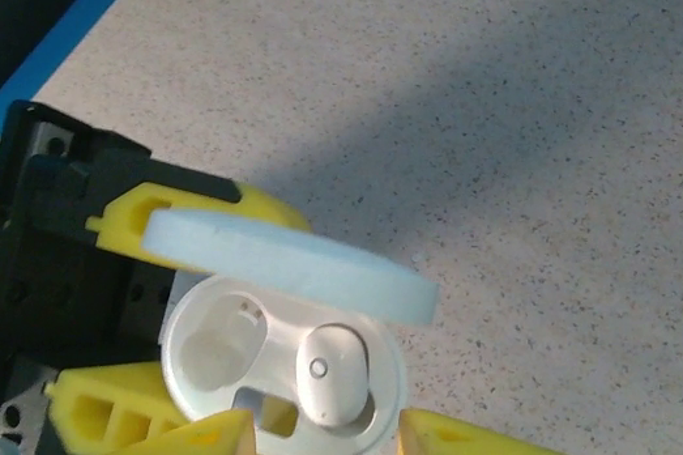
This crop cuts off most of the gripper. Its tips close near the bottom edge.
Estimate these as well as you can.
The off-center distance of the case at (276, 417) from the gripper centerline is 1.1 centimetres left.
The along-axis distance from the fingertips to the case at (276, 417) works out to 1.9 centimetres.
